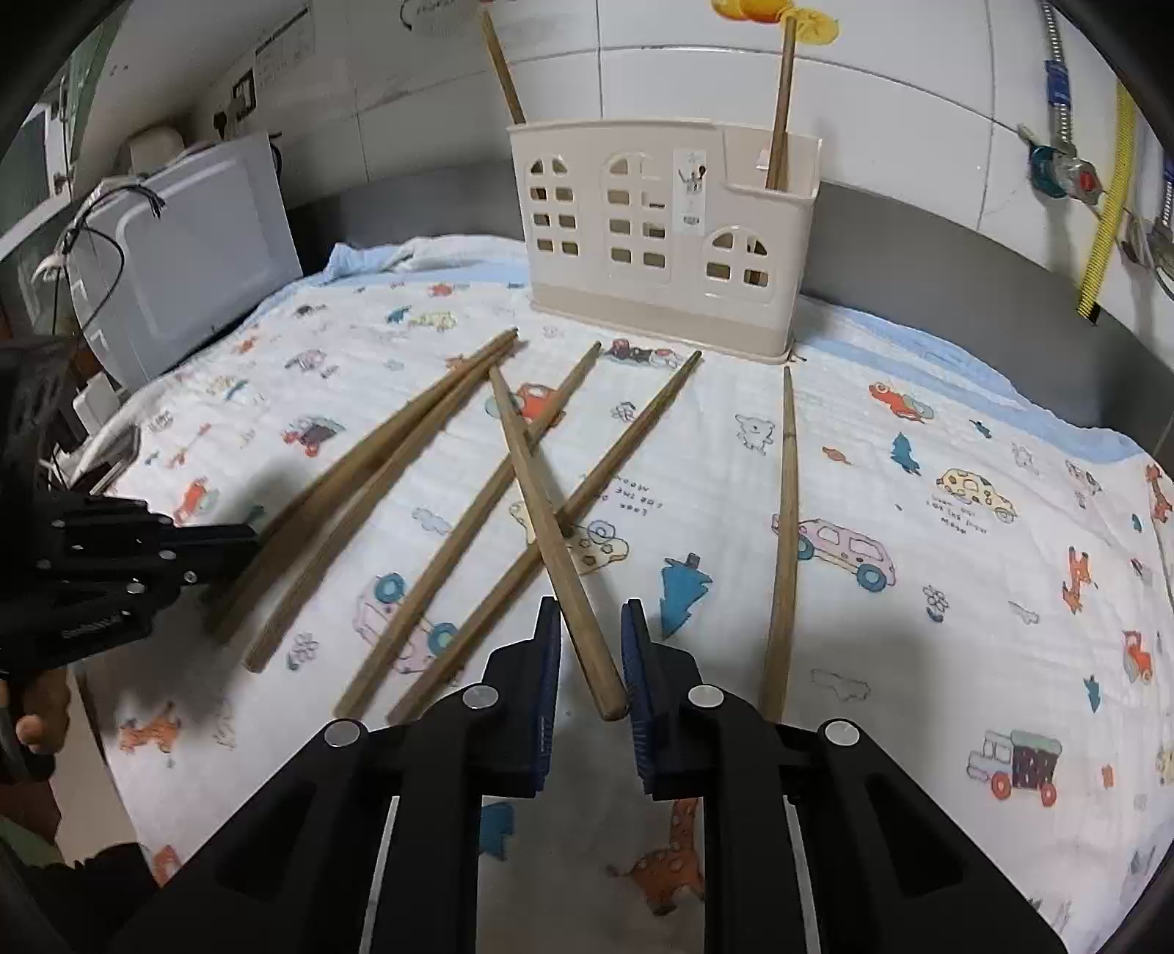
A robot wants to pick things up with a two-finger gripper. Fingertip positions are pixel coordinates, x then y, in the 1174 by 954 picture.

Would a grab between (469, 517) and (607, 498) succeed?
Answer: Yes

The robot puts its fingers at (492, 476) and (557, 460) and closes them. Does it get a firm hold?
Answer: Yes

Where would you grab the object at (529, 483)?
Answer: [[488, 470], [558, 454]]

